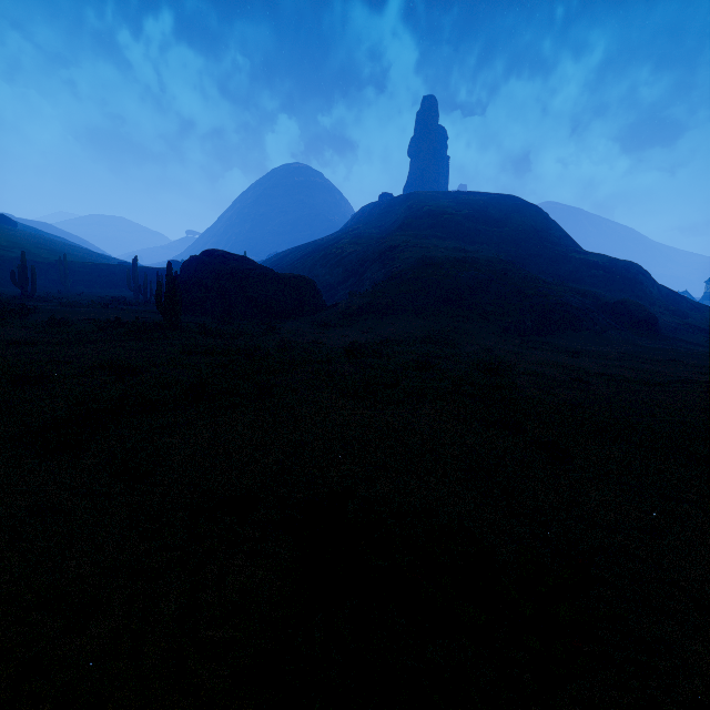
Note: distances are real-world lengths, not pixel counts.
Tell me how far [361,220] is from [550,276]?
4369cm

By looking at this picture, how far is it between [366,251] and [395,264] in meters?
12.5

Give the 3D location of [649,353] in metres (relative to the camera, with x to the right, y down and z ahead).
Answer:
(17.66, -0.10, 21.28)

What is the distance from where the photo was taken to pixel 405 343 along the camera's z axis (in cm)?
1653

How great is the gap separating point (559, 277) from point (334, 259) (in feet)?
101

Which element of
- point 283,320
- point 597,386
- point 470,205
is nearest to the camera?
point 597,386

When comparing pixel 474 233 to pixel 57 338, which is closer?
pixel 57 338

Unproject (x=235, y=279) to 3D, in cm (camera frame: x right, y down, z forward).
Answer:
(-830, -529, 2472)

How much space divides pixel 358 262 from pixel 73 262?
46282 mm

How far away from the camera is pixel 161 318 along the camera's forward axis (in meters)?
20.8

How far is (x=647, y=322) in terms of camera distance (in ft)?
102

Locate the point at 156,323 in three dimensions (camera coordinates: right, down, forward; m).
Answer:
(-8.77, -1.40, 15.72)

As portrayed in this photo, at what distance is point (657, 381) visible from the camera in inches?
450

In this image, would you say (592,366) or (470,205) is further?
(470,205)

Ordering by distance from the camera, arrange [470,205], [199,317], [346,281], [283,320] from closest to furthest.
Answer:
[199,317]
[283,320]
[346,281]
[470,205]

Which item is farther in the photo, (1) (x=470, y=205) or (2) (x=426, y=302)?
(1) (x=470, y=205)

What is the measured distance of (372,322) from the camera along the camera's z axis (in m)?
23.0

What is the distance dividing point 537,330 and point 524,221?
4371cm

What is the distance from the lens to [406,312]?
82.5ft

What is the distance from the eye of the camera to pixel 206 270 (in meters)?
25.1

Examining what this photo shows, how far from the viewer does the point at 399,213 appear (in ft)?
223

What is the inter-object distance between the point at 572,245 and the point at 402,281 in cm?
4763

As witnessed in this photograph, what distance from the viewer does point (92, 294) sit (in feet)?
146
